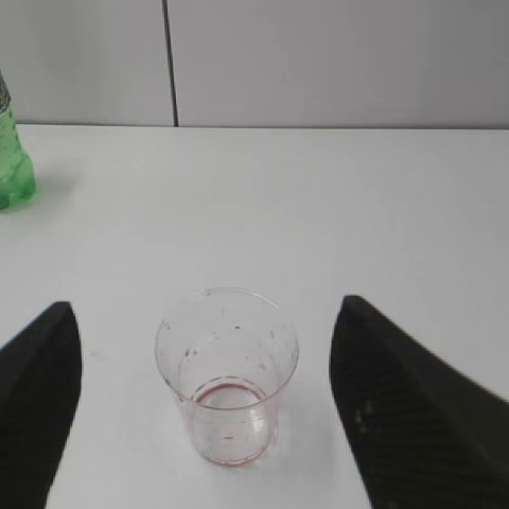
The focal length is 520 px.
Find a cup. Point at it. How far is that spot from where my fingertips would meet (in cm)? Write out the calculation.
Where the fingertips would meet: pixel (208, 344), depth ~ 12.1 cm
Cup: pixel (226, 373), depth ~ 35.3 cm
Ahead = object depth - fingertip depth = 35.3 - 12.1 = 23.2 cm
Right of the fingertips ~ 1.0 cm
Down from the fingertips ~ 6.8 cm
Straight-line distance = sqrt(ahead**2 + right**2 + down**2) = sqrt(23.2**2 + 1.0**2 + 6.8**2) = 24.2 cm
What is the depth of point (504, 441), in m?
0.068
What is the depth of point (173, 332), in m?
0.285
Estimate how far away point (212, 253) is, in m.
0.431
